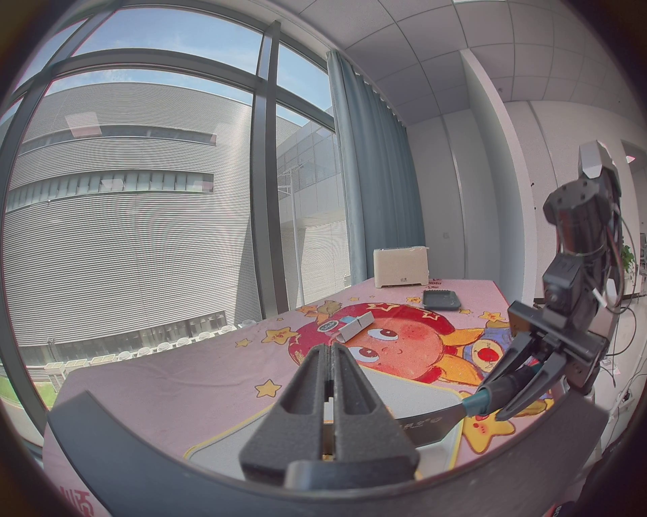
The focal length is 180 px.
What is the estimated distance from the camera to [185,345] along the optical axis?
0.304 metres

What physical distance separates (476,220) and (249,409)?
3.271m

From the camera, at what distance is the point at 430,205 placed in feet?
8.682

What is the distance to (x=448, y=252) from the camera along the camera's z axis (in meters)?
2.572

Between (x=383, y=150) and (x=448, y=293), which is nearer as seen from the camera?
(x=448, y=293)

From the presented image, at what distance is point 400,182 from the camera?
2.005 metres

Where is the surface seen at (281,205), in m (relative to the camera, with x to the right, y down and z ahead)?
(-0.230, -0.293, 0.958)

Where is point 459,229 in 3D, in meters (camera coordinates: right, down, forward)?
(2.195, -0.453, 2.383)

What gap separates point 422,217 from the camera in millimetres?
2773

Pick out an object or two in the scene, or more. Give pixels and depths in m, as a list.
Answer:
- dark plate [442, 299]: 0.462 m

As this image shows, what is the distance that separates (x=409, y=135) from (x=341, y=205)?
103.02 inches

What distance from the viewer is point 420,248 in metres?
0.690

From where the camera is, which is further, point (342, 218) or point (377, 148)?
point (377, 148)

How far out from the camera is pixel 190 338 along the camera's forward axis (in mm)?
628

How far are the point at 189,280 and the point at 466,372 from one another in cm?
91.4

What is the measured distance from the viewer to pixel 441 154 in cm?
232.7

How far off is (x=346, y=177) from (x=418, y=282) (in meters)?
0.859

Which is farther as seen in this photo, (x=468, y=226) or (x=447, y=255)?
(x=447, y=255)
